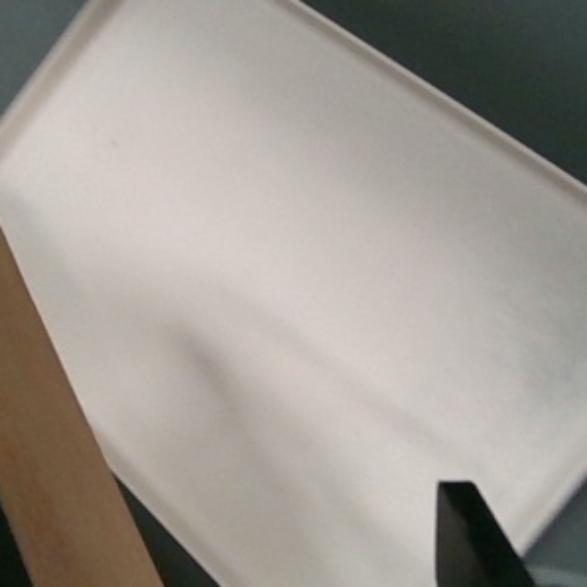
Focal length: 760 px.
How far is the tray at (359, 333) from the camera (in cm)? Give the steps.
True size ~ 38.8 cm
Opposite edges: (26, 87), (557, 515)
Apparent size = sqrt((557 - 26)**2 + (515 - 87)**2) = 682 px
Depth = focal length * true size / apparent size = 760 * 38.8 / 682 = 43.2 cm
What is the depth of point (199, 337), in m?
0.427
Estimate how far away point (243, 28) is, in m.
0.454
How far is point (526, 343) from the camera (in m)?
0.374
